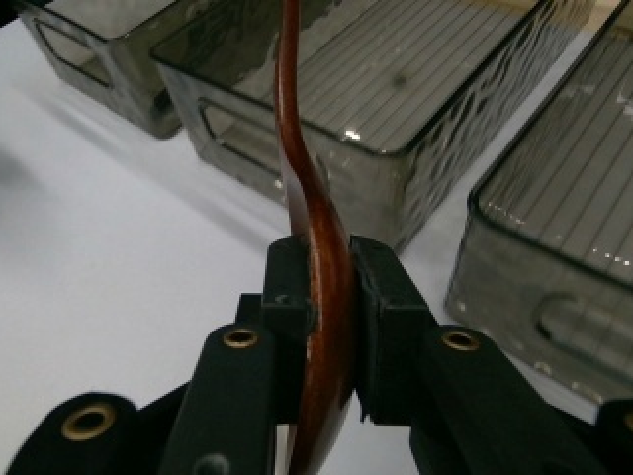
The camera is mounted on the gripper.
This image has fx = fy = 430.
Input: Compared with the spot at pixel (163, 349), is the spot at pixel (576, 386) closer to the camera?
Output: Yes
Input: Of the spot at pixel (560, 84) and the spot at pixel (287, 151), which has the smaller depth?
Output: The spot at pixel (287, 151)
Input: Looking at this photo, what's the depth of the spot at pixel (6, 92) in meters?
Output: 0.356 m
Input: In this picture, how far from the camera is the spot at pixel (220, 50) in meters?
Output: 0.259 m
Input: What's the camera depth reading for the spot at pixel (487, 192) in meters?
Output: 0.149 m
